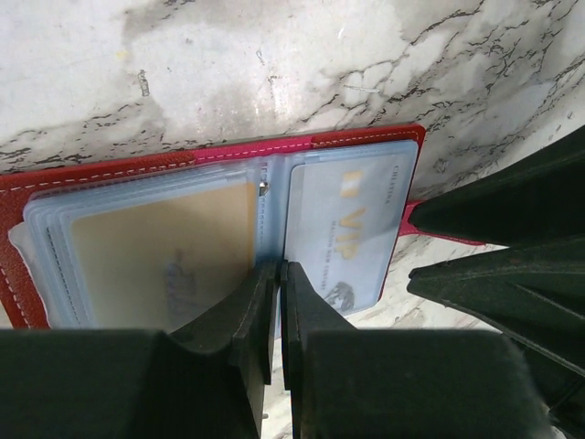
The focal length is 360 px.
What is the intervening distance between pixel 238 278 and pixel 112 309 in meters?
0.043

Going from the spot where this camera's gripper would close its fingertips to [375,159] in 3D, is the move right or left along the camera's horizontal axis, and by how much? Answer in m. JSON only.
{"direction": "right", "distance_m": 0.038}

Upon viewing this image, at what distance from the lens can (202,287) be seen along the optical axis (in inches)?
4.95

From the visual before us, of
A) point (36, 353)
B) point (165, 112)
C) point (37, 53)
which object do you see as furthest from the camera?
point (165, 112)

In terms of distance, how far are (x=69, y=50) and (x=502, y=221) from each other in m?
0.171

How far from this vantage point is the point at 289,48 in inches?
4.40

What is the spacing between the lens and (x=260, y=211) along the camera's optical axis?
5.07 inches

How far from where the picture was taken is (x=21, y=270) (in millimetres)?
98

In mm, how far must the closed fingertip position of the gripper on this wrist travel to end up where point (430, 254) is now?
121

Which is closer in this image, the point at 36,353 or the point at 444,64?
the point at 36,353

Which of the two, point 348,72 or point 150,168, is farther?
point 348,72

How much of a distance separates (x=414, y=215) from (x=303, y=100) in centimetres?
8.0

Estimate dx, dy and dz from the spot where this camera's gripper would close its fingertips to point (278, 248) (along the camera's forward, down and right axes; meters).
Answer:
(-0.006, -0.009, 0.000)

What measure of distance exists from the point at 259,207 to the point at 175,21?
2.40 inches

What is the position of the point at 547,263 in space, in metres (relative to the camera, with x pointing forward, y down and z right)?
(0.117, 0.013, 0.083)

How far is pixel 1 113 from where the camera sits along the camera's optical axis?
0.083m

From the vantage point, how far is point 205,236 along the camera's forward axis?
11.6 centimetres

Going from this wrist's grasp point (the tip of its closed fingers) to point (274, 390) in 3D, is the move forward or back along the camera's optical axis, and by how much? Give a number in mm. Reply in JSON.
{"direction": "forward", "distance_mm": 63}

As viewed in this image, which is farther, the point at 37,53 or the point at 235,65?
the point at 235,65

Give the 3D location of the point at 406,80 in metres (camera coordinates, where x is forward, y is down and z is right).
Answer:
(0.144, -0.058, 0.045)

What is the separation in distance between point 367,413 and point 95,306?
4.04 inches

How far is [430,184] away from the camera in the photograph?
0.188m

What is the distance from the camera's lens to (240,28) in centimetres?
10.1

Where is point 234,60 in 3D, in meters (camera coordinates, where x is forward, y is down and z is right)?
(0.105, -0.048, -0.018)

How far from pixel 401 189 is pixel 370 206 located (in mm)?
16

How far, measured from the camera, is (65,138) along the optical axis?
92 mm

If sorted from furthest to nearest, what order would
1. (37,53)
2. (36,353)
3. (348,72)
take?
(348,72) > (37,53) > (36,353)
